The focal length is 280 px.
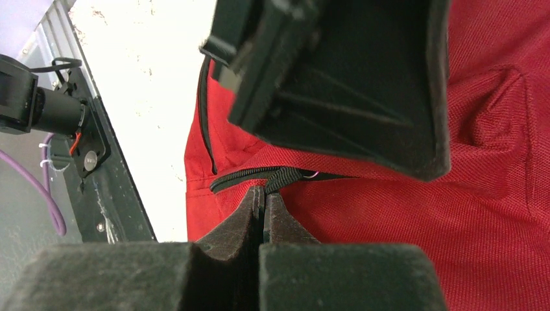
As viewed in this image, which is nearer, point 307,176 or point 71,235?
point 307,176

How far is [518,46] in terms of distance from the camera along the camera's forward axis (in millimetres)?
128

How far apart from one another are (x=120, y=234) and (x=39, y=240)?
20.7 centimetres

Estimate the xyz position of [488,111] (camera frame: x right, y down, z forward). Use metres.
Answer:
(0.096, -0.021, 0.126)

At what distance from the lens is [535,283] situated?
0.118 meters

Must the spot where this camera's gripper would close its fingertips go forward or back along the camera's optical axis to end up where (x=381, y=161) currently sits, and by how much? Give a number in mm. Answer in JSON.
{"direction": "back", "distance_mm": 38}

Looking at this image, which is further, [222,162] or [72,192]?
[72,192]

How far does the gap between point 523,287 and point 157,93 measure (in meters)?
0.400

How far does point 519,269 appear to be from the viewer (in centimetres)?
12.2

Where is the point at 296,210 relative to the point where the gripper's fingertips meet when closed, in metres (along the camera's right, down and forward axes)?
(0.019, 0.017, 0.042)

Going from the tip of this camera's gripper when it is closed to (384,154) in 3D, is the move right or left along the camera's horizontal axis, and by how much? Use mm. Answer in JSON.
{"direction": "right", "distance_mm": 47}

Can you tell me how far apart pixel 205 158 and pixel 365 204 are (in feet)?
0.557

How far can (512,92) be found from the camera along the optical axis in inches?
4.89

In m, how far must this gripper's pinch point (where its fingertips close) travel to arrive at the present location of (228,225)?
0.058

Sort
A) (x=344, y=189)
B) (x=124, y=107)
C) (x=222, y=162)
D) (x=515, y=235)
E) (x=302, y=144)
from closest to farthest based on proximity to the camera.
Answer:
(x=302, y=144)
(x=515, y=235)
(x=344, y=189)
(x=222, y=162)
(x=124, y=107)

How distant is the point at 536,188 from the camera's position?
0.411 ft

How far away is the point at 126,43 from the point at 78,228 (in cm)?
28.9

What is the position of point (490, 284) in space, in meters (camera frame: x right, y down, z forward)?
(0.095, 0.057, 0.124)

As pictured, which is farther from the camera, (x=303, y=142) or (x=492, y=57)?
(x=492, y=57)

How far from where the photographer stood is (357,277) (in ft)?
0.102

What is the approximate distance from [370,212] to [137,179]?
319mm

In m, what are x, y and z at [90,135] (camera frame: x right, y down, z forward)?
(-0.285, -0.033, 0.426)

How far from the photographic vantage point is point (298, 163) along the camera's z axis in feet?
0.554

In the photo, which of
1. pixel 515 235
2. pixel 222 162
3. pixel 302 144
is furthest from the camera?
pixel 222 162

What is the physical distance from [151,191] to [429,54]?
0.355 metres

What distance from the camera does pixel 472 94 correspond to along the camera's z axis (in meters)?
0.130

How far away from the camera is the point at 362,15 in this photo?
6.9 centimetres
